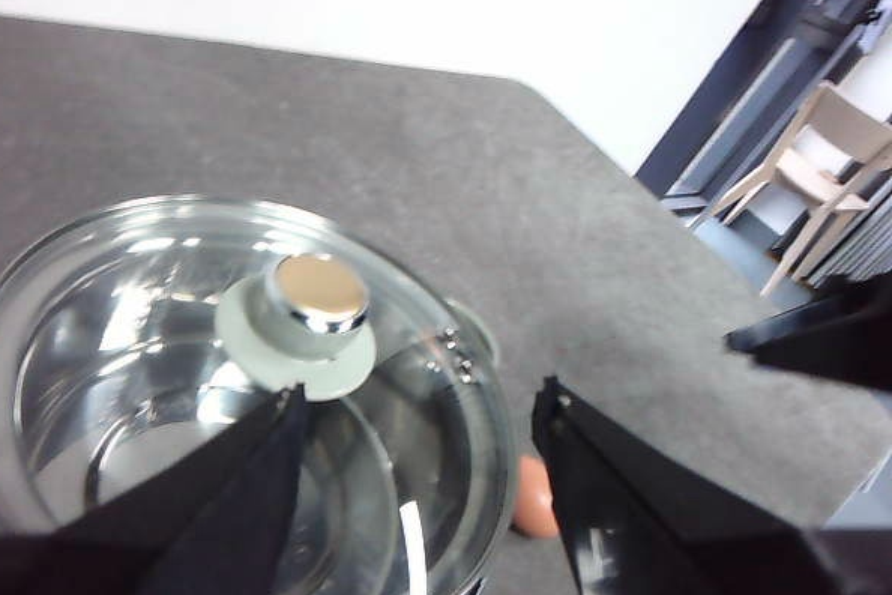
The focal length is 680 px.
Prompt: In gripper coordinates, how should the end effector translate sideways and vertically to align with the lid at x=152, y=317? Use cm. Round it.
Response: Move the gripper 14cm to the left and 8cm down.

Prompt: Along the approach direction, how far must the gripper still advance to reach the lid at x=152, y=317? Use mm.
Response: About 204mm.

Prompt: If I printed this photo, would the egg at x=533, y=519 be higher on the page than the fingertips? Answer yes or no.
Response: No.

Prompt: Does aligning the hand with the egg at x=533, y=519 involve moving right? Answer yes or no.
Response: Yes.

